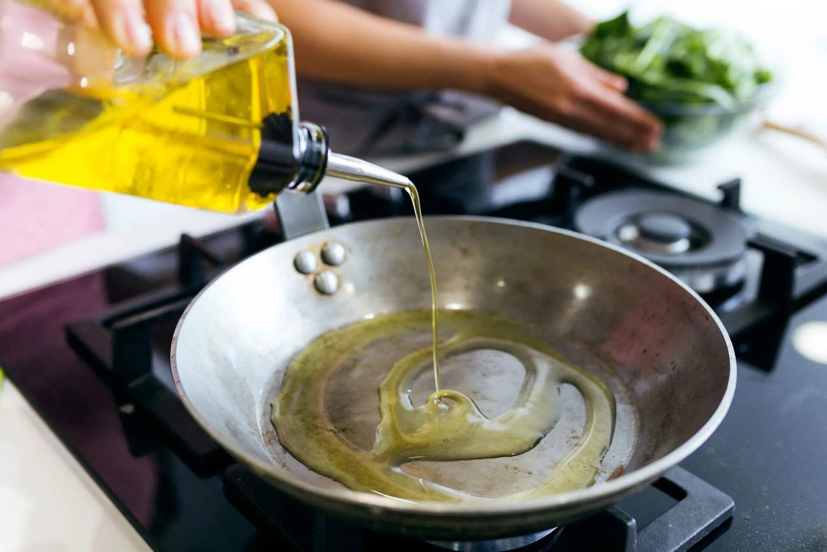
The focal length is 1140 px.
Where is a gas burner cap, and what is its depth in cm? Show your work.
Pixel: (672, 234)
Endpoints: (582, 204), (743, 259)
Size in the image = sqrt((743 - 582)**2 + (259 - 204)**2) = 170 px
Real size ~ 10.4 cm
Depth = focal length * real size / size in the image = 1140 * 10.4 / 170 = 69.7 cm
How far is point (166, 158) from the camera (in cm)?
50.2
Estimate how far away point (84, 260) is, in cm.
70.0
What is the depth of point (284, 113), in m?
0.501
